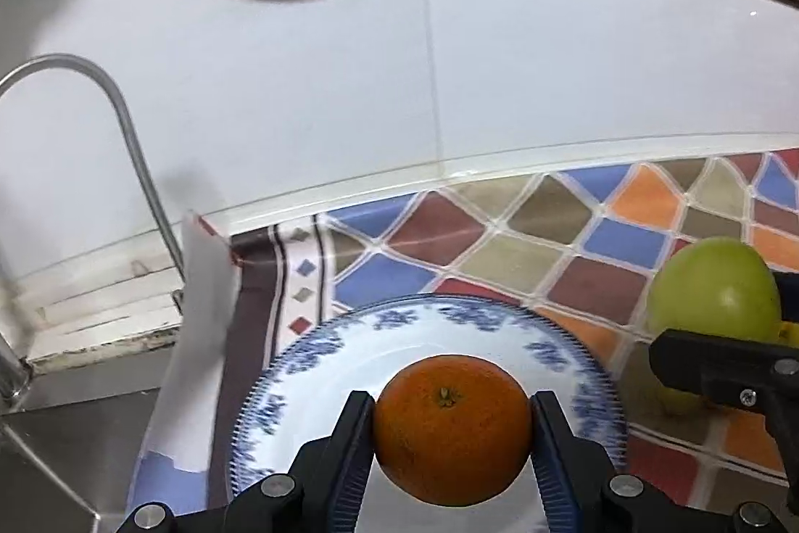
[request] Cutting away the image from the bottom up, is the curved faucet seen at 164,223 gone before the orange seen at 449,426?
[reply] no
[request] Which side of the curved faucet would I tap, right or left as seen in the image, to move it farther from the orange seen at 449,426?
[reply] right
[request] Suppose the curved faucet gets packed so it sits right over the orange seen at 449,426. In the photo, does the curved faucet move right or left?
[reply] right
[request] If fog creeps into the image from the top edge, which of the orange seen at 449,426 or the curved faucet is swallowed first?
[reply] the curved faucet
